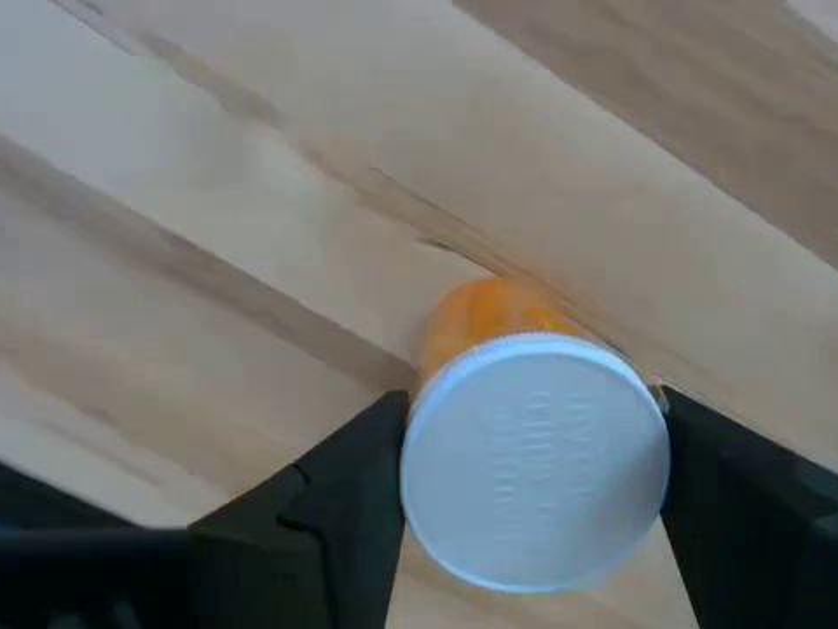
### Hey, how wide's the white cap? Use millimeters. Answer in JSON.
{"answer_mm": 41}

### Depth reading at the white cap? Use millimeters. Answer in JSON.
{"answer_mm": 86}

